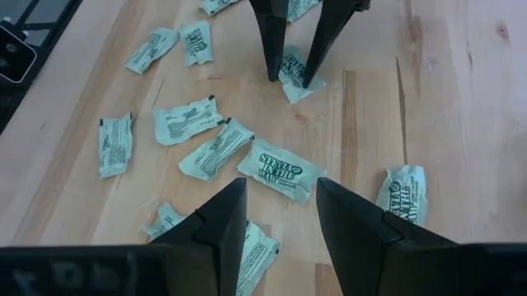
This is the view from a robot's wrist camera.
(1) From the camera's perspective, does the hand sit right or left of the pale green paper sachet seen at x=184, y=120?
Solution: right
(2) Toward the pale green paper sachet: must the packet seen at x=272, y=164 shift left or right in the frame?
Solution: left
